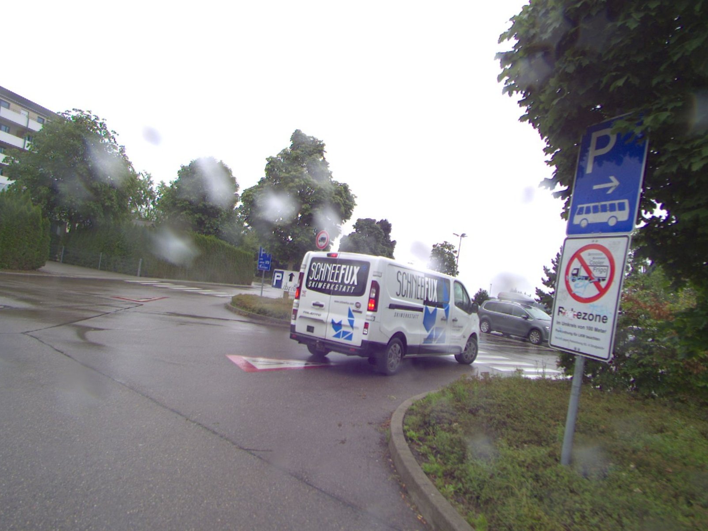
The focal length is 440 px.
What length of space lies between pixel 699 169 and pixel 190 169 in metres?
42.6

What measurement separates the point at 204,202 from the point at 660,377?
38.5 m

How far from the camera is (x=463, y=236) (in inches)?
1889

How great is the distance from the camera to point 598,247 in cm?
338

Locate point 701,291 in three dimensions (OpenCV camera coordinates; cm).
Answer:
(325, 24, 413)

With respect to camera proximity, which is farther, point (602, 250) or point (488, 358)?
point (488, 358)

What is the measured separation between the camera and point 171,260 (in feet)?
90.1

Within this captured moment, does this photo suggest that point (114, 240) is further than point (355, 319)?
Yes

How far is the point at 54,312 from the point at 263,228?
310 inches

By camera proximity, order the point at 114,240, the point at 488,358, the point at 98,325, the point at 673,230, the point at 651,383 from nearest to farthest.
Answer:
the point at 673,230, the point at 651,383, the point at 98,325, the point at 488,358, the point at 114,240

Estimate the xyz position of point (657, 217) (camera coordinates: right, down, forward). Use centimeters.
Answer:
(248, -38, 361)

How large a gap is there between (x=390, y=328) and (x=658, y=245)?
14.2 ft

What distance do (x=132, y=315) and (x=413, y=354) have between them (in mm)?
7090

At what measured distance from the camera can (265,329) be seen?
1138 centimetres

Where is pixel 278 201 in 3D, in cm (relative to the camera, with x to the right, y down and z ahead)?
(-260, -209, 1493)

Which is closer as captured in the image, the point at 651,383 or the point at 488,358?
the point at 651,383

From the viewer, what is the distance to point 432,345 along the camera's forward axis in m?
8.61

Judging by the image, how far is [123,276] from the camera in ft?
77.2

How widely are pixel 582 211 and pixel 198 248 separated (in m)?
29.7

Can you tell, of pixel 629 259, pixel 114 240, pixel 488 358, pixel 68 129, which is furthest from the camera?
pixel 114 240

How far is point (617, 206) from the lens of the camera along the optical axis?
3.29 meters

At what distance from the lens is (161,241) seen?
26.2 metres

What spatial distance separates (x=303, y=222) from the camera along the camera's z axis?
1597cm
